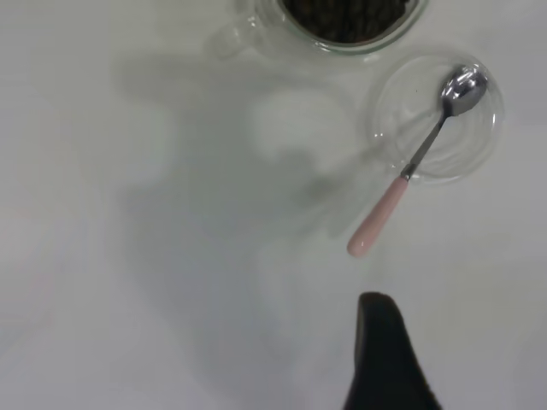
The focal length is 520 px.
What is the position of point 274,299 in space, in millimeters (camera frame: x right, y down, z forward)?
(-3, 63, 375)

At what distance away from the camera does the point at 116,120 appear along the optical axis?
33.9 cm

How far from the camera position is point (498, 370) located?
400 millimetres

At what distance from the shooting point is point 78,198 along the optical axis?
34.8 centimetres

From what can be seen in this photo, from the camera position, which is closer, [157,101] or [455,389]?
[157,101]

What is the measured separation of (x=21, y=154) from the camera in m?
0.338

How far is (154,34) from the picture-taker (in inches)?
12.95

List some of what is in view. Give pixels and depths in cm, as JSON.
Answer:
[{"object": "spoon", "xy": [385, 213], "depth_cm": 35.4}]

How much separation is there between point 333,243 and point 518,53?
0.580 feet

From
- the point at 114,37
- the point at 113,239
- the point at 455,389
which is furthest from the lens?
the point at 455,389

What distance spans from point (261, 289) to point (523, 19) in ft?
0.828

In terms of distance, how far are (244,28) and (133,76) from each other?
7.6 centimetres

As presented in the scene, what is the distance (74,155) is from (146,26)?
0.309 ft

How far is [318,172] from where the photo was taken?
358mm

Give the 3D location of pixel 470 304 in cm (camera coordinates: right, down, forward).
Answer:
(14.0, 6.9, 38.7)

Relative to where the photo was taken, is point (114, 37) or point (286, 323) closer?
point (114, 37)

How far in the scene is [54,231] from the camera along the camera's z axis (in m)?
0.351

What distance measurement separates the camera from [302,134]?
0.351 meters
